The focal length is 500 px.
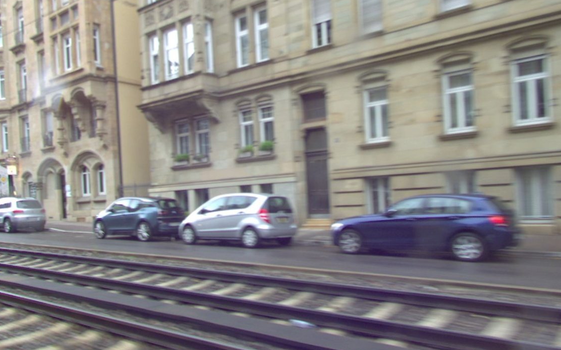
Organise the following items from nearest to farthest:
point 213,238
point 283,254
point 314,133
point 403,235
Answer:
point 403,235
point 283,254
point 213,238
point 314,133

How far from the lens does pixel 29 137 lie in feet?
104

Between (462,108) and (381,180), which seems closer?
(462,108)

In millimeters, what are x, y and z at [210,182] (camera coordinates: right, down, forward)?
(-3059, 332, 21432)

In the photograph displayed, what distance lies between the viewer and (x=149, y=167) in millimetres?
27445

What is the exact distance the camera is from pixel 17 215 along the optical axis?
22739 millimetres

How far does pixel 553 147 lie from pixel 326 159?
7.16 m

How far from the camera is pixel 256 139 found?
23.2 meters

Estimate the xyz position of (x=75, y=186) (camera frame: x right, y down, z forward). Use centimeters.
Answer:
(-1188, 61, 2801)

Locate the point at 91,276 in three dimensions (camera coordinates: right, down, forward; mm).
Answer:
(-3687, 1931, 9432)

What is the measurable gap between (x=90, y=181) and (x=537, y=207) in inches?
854

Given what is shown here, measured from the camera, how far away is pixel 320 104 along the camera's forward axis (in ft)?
67.7

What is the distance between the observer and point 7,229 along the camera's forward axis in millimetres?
22953

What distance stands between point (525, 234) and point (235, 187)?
11751mm

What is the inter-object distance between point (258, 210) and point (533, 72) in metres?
8.62

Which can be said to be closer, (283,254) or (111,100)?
(283,254)

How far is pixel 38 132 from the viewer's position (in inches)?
1177

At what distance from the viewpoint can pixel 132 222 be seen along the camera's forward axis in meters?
17.3

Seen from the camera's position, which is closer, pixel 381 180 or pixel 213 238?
pixel 213 238

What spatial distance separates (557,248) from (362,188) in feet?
21.2

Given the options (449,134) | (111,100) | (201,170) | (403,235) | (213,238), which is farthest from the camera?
(111,100)

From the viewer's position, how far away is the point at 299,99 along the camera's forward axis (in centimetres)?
1900

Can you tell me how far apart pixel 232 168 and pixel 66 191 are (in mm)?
14442
